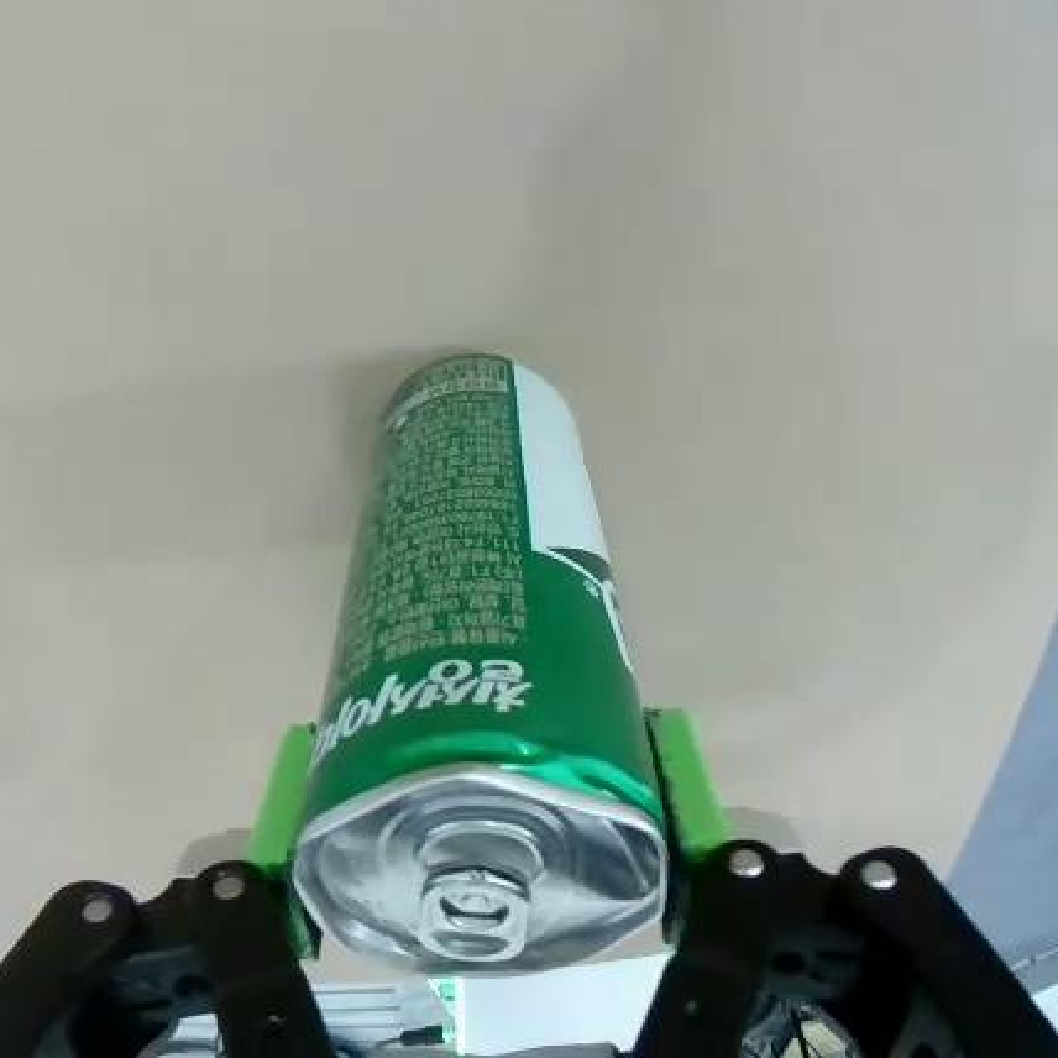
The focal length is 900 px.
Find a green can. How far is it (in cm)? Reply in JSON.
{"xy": [483, 834], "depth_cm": 9.2}
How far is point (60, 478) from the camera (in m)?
0.245
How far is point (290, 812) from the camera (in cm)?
11.0
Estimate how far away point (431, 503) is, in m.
0.138
